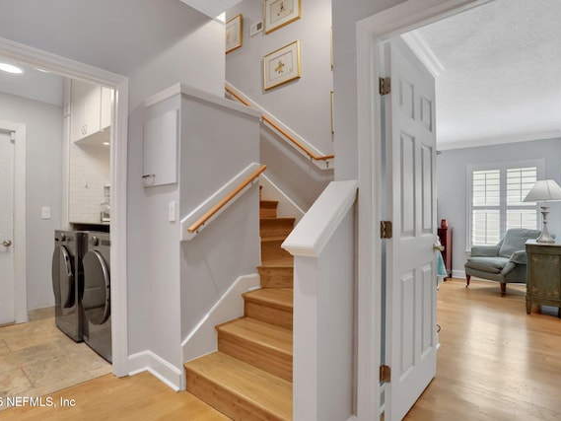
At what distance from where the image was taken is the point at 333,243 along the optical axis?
5.06 ft

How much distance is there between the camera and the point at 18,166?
3.49m

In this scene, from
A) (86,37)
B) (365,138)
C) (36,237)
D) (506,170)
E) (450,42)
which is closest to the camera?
(365,138)

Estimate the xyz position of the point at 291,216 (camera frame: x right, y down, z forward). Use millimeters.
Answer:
(127, 68, 3744)

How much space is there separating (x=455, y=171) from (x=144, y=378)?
20.3ft

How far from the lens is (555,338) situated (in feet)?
10.0

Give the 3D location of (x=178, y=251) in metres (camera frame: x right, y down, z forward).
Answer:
(-0.67, 0.27, 2.14)

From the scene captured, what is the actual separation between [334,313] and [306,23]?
3.34m

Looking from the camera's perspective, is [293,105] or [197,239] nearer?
[197,239]

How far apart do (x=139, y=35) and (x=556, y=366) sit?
4029 mm

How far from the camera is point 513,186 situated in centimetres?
565

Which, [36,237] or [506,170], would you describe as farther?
[506,170]

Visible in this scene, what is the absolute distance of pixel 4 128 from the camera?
342 centimetres

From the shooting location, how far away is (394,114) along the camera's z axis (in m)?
1.70

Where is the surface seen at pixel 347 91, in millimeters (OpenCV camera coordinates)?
(357, -634, 1719)

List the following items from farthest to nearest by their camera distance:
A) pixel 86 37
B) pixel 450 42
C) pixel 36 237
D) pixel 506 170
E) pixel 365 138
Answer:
pixel 506 170 → pixel 36 237 → pixel 450 42 → pixel 86 37 → pixel 365 138

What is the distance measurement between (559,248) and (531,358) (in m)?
1.71

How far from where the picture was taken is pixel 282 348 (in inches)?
77.2

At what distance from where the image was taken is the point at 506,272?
15.4 feet

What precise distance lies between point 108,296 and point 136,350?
0.45 meters

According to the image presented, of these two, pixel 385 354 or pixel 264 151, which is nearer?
pixel 385 354

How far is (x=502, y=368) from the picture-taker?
246 centimetres

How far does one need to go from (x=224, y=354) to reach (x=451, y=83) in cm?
347
